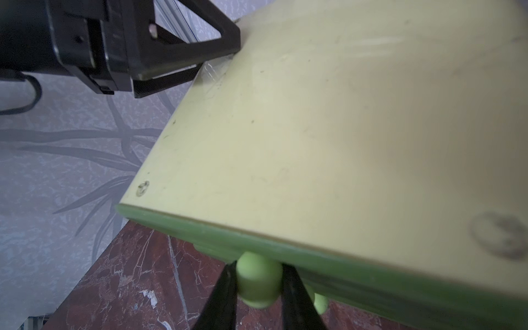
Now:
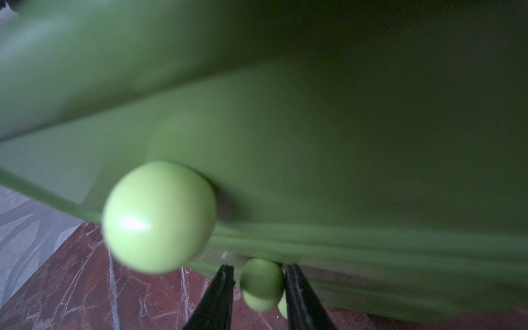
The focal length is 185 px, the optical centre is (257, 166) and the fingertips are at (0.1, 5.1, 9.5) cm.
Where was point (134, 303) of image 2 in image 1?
[190, 273]
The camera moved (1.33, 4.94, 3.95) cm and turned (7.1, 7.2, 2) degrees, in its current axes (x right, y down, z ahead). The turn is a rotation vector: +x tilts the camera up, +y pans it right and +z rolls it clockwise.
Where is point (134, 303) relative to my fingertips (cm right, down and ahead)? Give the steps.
Match in image 1: (190, 273)
Lens distortion: small
With the camera's turn undone = (190, 273) rotated by (-7.1, -7.2, -2) degrees = (160, 317)
Disparity in x = 160 - 134 = 26 px
Pixels from centre = 160 - 257 = -97 px
Depth = (focal length * move right - pixels from centre * move ahead) / disparity = (185 * 1.33 - (-97) * 3.95) / 26 = (246.05 - (-383.15)) / 26 = 629.2 / 26 = 24.2 cm
Right of the camera: about -16.1 cm
Down from the camera: about 16.7 cm
From the fingertips = (right, down, depth) - fingertips = (-16.1, 16.7, 24.2) - (0.1, 5.1, 9.5) = (-16.2, 11.6, 14.7) cm
Would closing now pinch that exact spot? no
